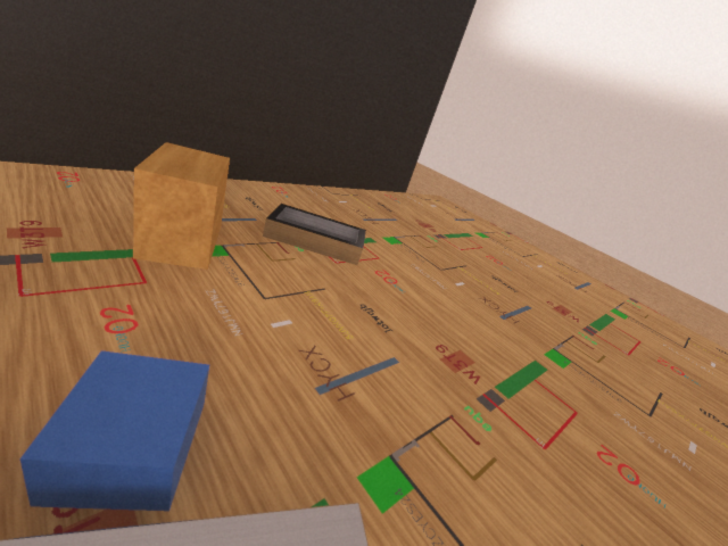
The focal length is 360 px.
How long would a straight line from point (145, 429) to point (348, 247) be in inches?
approximately 8.4 in

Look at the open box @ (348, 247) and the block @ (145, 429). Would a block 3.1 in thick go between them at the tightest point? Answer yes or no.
yes

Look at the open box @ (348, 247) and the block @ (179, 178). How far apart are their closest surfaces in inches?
approximately 1.3 in

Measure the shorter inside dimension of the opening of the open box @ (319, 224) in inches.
approximately 1.3 in

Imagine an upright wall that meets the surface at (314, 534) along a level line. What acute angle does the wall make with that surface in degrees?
approximately 90 degrees

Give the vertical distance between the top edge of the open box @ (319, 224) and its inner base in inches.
approximately 0.4 in

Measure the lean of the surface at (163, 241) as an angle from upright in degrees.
approximately 0 degrees

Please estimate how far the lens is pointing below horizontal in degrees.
approximately 26 degrees

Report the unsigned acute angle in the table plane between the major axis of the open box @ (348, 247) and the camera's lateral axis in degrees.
approximately 4 degrees

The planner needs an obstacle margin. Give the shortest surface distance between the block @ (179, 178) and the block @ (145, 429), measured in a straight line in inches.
approximately 4.2 in

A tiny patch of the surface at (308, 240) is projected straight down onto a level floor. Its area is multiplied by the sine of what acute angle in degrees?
approximately 0 degrees

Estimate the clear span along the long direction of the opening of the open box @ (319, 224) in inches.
approximately 2.8 in

